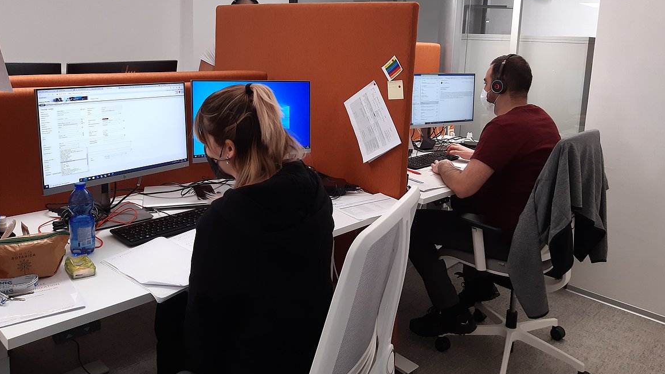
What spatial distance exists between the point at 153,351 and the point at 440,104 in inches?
77.1

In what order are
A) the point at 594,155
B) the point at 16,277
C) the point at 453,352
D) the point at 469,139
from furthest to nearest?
1. the point at 469,139
2. the point at 453,352
3. the point at 594,155
4. the point at 16,277

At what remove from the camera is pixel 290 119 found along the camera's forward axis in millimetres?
2247

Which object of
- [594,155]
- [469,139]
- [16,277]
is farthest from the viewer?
[469,139]

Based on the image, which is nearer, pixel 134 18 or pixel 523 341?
pixel 523 341

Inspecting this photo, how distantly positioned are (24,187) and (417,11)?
146 centimetres

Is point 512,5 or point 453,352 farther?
point 512,5

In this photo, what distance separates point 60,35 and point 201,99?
2.39m

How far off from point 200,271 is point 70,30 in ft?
11.2

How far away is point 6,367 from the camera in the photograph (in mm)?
1432

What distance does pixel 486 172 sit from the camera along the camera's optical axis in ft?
7.20

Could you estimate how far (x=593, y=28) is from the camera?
3.24 meters

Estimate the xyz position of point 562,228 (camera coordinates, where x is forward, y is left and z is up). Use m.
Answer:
(1.89, -0.78, -0.14)

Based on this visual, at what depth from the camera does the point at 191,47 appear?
4.56 metres

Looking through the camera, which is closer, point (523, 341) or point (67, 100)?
point (67, 100)

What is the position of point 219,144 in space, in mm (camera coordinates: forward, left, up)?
(1340, 273, 102)

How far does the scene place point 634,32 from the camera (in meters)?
2.63

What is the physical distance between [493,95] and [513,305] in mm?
912

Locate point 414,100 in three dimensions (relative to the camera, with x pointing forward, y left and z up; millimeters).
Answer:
(2999, -441, 465)

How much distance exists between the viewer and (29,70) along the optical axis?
205cm

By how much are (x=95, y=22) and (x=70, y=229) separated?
3.02 metres

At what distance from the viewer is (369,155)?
7.31 feet

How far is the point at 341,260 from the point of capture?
2380mm
